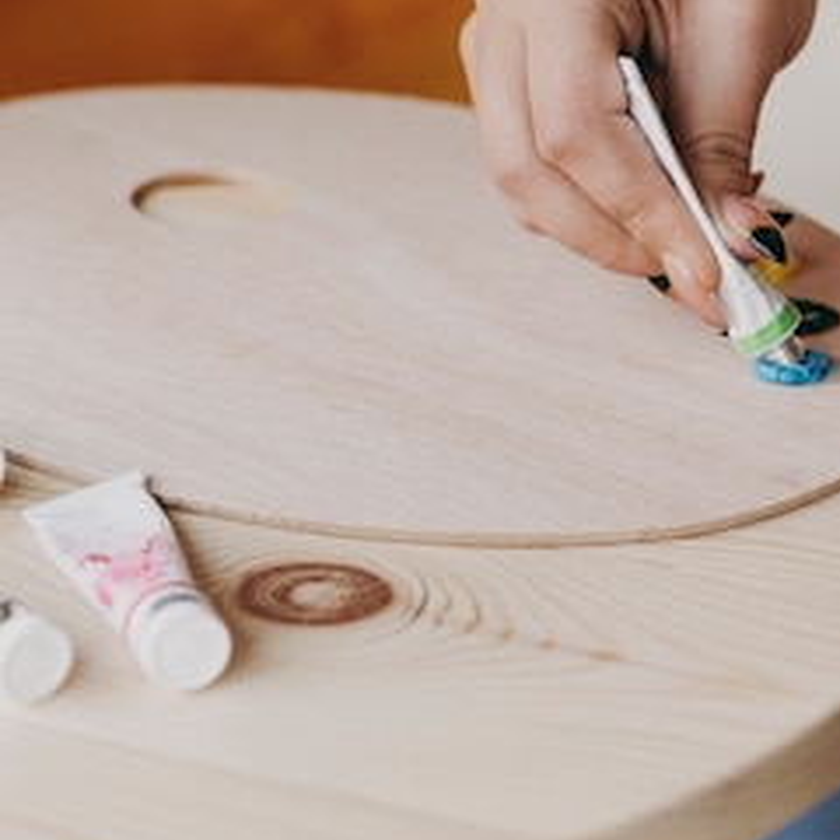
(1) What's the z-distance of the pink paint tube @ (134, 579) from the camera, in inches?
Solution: 40.0 in
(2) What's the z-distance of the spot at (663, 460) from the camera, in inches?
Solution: 43.4 in
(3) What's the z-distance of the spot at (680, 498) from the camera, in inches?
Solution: 42.7 in
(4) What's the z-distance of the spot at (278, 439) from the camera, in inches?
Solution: 43.3 in
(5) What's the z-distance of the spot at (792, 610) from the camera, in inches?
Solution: 41.2 in
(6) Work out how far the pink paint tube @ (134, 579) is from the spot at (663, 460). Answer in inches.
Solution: 6.2 in
